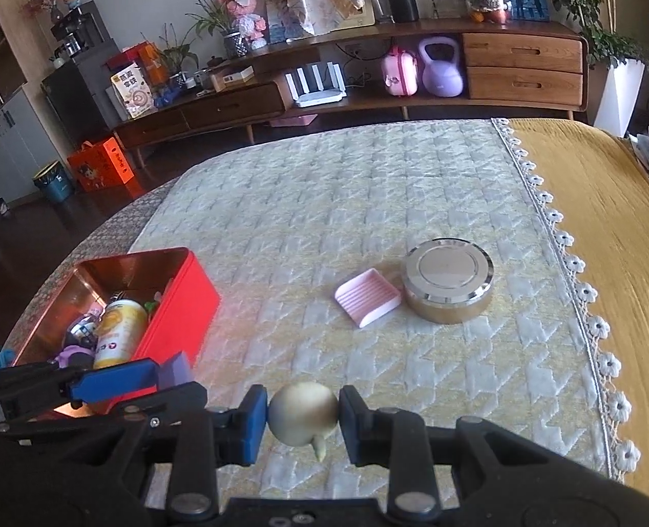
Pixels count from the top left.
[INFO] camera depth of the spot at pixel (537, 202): 360 mm
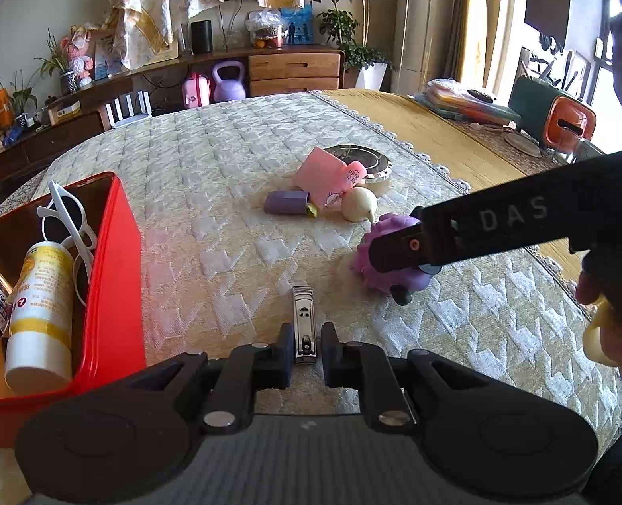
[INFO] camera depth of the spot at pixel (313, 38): 1511 mm
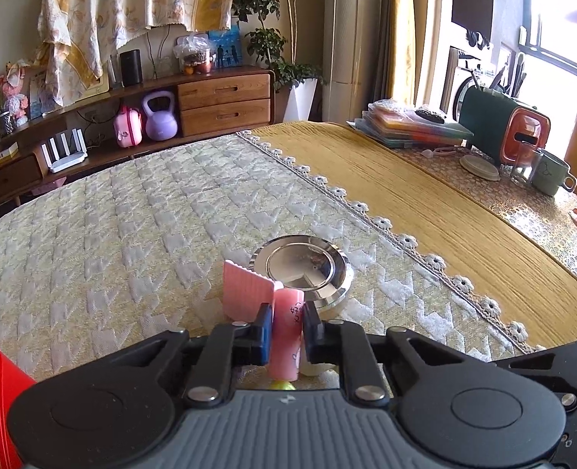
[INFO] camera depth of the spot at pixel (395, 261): 243 mm
